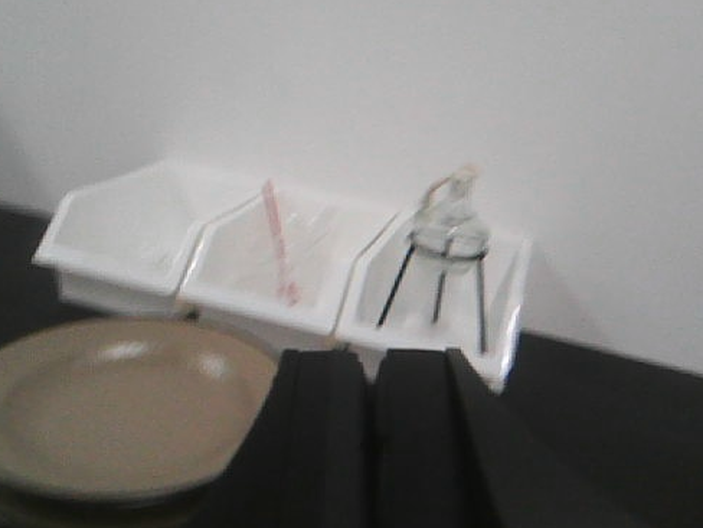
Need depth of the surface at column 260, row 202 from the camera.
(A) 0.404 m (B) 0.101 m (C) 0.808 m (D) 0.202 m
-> (C)
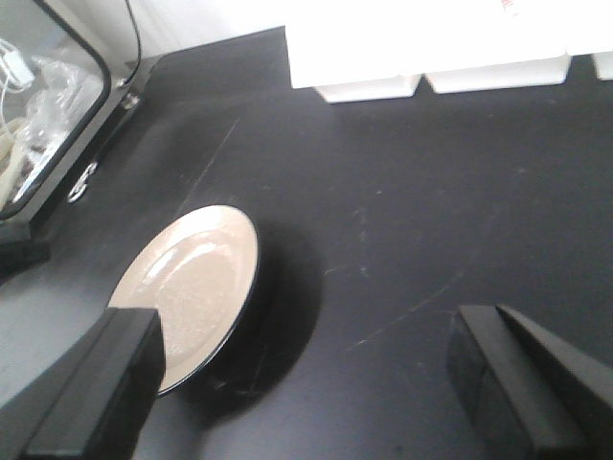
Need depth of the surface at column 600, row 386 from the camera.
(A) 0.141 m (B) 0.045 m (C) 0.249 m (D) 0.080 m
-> (D)
